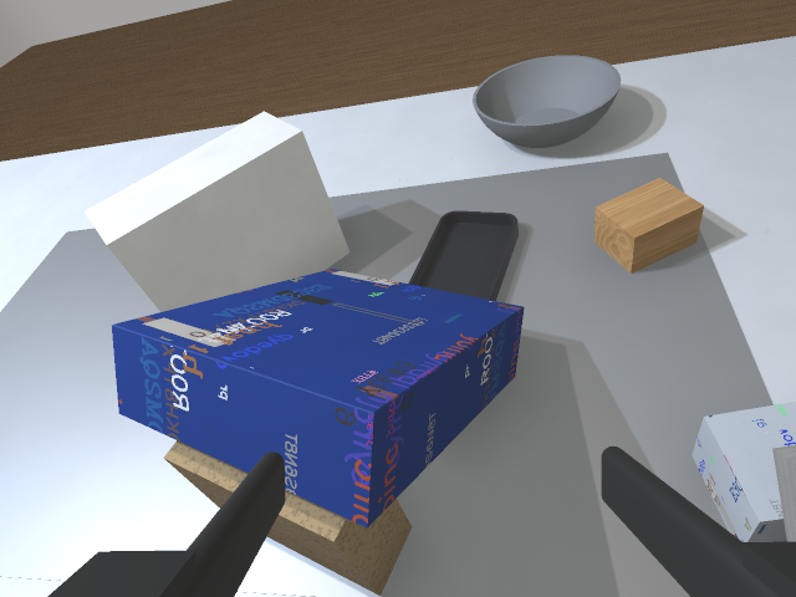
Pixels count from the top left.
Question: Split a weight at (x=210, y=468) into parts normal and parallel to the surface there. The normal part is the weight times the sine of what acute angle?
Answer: ~90°

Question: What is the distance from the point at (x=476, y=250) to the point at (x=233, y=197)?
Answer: ~17.9 cm

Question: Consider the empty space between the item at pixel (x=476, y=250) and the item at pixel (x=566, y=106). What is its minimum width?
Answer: ~8.1 cm

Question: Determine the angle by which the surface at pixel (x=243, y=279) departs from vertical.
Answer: ~0°

